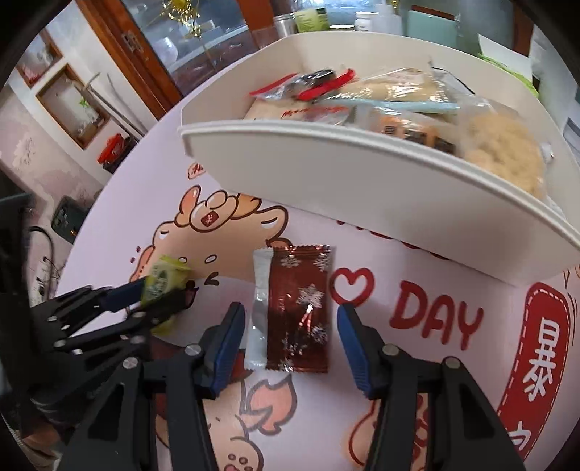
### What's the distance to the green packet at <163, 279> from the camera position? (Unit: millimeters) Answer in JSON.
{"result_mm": 155}

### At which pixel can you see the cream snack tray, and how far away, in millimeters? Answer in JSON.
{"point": [326, 170], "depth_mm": 106}

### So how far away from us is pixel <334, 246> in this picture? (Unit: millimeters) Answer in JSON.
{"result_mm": 153}

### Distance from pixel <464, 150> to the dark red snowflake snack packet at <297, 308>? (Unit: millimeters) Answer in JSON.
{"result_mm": 138}

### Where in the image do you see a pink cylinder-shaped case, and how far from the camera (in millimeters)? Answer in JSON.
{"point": null, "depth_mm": null}

